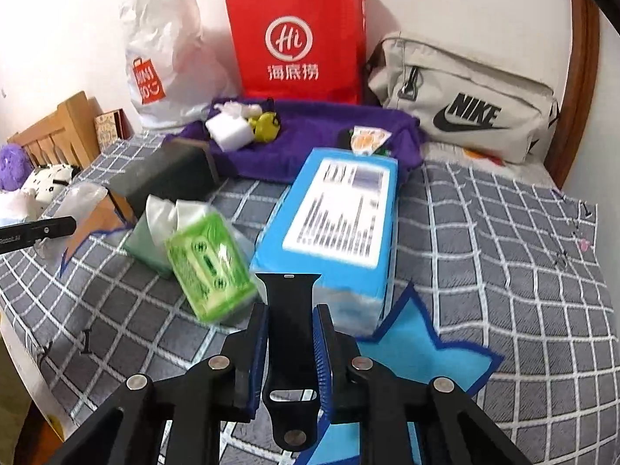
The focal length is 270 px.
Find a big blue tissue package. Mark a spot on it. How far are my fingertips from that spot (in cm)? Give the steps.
Where the fingertips would meet: pixel (293, 317), depth ≈ 12.9 cm
Big blue tissue package: pixel (329, 228), depth ≈ 18.5 cm
Ahead = object depth - fingertip depth = 18.5 - 12.9 = 5.6 cm
Right of the fingertips ≈ 2.6 cm
Down from the fingertips ≈ -4.7 cm
Straight-line distance = √(ahead² + right² + down²) = √(5.6² + 2.6² + (-4.7)²) = 7.8 cm
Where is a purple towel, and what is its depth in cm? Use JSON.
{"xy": [310, 124], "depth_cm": 43.2}
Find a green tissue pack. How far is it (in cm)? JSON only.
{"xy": [211, 270], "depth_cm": 19.8}
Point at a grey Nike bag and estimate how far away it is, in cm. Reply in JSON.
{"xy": [468, 102], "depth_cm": 31.3}
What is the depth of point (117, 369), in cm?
17.6
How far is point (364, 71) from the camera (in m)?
0.411
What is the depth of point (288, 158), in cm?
29.5
